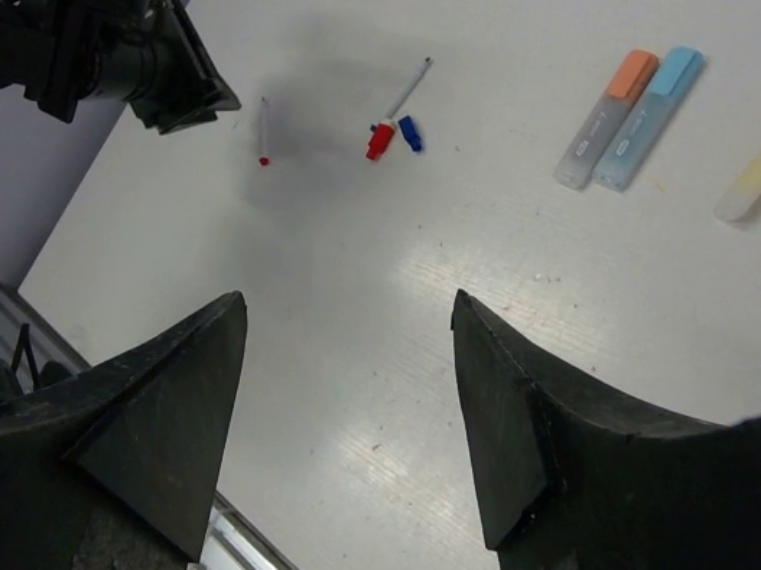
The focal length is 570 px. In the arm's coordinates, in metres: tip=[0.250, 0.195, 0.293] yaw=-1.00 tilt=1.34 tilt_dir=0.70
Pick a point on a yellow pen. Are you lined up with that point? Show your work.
Yellow pen: at (757, 171)
Where the gripper would land if it went straight down: (569, 420)
Error right in the image ≈ 0.142 m
Error up in the image ≈ 0.147 m
Image right, in the arm's axes = (cos(yaw), sin(yaw)) = (cos(-1.00), sin(-1.00)) = (0.540, -0.841)
Image up, in the arm's axes = (-sin(yaw), cos(yaw)) = (0.841, 0.540)
Move = error right × image right + error up × image up = 0.142 × (0.540, -0.841) + 0.147 × (0.841, 0.540) = (0.200, -0.040) m
New position = tip + move = (0.250, 0.195) + (0.200, -0.040) = (0.450, 0.155) m
Length of the move = √(0.200² + (-0.040)²) = 0.204 m
Lined up (within 0.02 m)? 0.204 ≥ 0.02, so no
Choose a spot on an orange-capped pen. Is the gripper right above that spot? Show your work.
Orange-capped pen: at (633, 77)
Where the gripper would land if it went straight down: (569, 420)
Error right in the image ≈ 0.084 m
Error up in the image ≈ 0.240 m
Image right, in the arm's axes = (cos(yaw), sin(yaw)) = (cos(-1.00), sin(-1.00)) = (0.540, -0.841)
Image up, in the arm's axes = (-sin(yaw), cos(yaw)) = (0.841, 0.540)
Move = error right × image right + error up × image up = 0.084 × (0.540, -0.841) + 0.240 × (0.841, 0.540) = (0.247, 0.059) m
New position = tip + move = (0.250, 0.195) + (0.247, 0.059) = (0.497, 0.254) m
Length of the move = √(0.247² + 0.059²) = 0.254 m
Lined up (within 0.02 m)? 0.254 ≥ 0.02, so no
